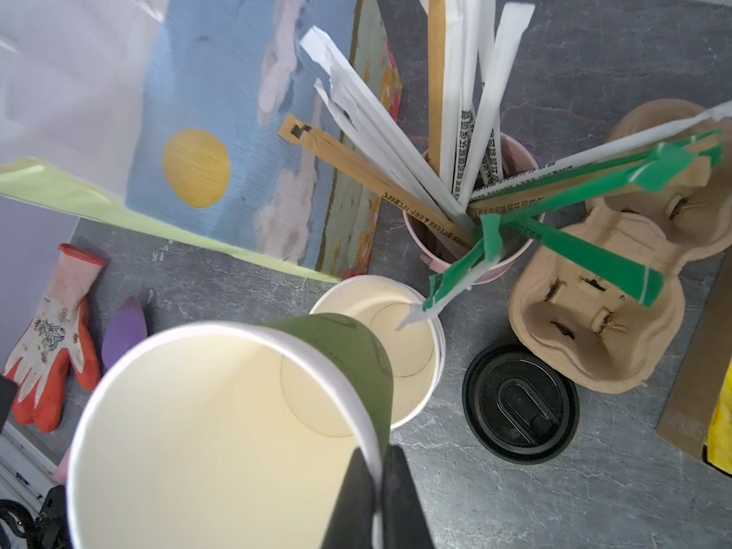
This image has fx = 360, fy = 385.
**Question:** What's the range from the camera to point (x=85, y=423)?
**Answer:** That's 0.097 m.

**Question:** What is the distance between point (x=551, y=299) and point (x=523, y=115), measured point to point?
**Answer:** They're about 0.173 m apart.

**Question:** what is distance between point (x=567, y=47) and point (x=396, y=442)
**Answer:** roughly 0.401 m

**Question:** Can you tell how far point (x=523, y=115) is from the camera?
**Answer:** It's about 0.346 m away.

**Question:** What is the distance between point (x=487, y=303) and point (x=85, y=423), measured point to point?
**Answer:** approx 0.308 m

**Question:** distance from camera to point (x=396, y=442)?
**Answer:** Somewhere near 0.351 m.

